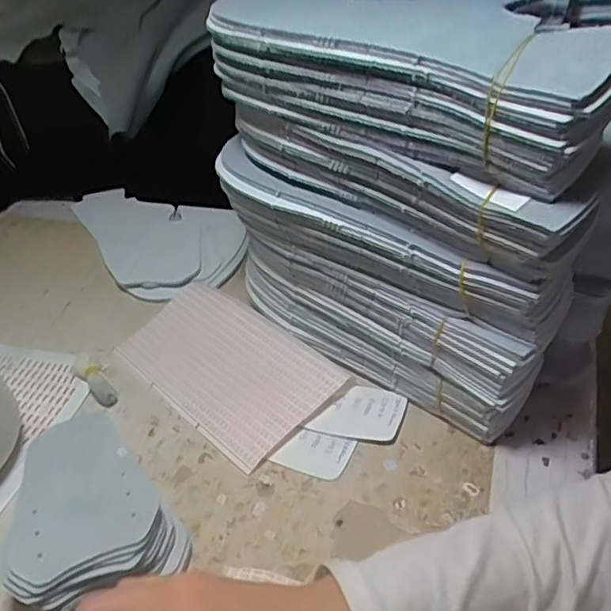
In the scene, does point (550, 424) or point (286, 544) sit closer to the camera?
point (286, 544)

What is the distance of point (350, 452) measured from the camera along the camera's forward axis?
1.451 ft

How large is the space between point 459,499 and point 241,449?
16.0cm

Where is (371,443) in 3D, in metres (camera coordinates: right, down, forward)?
(0.048, 0.101, 0.445)

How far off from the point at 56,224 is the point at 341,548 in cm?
56.5

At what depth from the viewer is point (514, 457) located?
0.422 meters

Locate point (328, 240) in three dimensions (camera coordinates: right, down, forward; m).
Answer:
(0.016, -0.045, 0.420)

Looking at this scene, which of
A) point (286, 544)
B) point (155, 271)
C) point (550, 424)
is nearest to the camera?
point (286, 544)

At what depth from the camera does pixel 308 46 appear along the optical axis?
338 millimetres

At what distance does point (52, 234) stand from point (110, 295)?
169mm

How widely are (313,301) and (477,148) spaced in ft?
0.738

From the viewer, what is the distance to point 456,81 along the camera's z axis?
0.932 ft

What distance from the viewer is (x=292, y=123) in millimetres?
389

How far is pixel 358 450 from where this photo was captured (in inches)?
17.42

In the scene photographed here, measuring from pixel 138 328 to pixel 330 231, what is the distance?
259 millimetres

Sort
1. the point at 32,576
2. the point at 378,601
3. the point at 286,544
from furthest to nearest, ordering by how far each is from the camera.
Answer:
1. the point at 286,544
2. the point at 32,576
3. the point at 378,601

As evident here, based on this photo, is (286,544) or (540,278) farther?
(286,544)

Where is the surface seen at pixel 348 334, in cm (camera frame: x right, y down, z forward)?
(3.4, 2.3, 48.2)

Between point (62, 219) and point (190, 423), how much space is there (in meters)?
0.414

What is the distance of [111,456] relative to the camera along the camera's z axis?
16.14 inches

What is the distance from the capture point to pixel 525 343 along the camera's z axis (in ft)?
1.186

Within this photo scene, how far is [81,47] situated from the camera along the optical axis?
5.867ft

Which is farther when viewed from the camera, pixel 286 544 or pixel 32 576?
pixel 286 544
